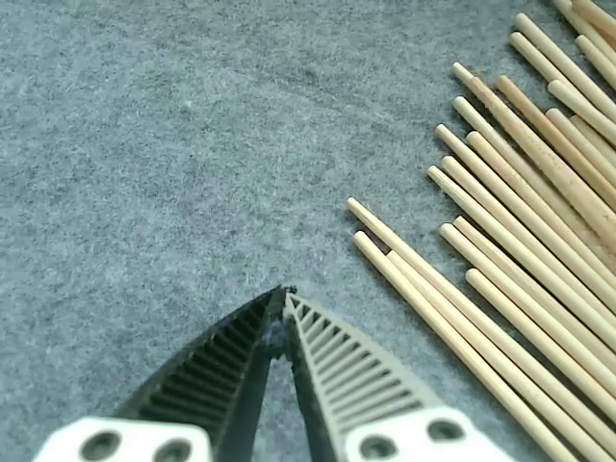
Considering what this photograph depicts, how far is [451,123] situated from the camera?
187 mm

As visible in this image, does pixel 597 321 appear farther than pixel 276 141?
No

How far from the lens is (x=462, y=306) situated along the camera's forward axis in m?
0.154

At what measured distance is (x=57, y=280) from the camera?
17.2cm

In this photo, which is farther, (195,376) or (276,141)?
(276,141)

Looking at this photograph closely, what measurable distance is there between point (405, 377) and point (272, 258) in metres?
0.088

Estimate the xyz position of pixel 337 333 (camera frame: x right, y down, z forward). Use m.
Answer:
(0.007, 0.026, 0.111)

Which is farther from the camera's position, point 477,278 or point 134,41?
point 134,41

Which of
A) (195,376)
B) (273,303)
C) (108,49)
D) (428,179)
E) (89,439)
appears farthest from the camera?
(108,49)

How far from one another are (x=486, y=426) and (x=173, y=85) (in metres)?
0.193

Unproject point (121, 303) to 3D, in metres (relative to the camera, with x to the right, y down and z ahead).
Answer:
(-0.071, 0.027, 0.166)

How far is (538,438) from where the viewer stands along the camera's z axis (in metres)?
0.137

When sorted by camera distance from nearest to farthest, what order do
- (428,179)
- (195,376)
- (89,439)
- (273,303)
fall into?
1. (89,439)
2. (195,376)
3. (273,303)
4. (428,179)

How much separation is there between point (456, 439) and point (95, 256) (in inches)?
5.96

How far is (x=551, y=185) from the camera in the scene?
0.554ft

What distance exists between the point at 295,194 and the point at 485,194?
75 millimetres

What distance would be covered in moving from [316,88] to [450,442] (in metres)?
0.164

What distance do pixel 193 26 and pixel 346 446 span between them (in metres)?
0.214

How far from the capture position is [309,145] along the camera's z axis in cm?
18.9

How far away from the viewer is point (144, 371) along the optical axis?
0.511 ft

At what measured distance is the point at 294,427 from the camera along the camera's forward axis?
145mm

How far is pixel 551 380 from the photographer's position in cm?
14.3

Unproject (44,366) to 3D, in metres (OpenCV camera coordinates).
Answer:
(-0.096, 0.048, 0.159)
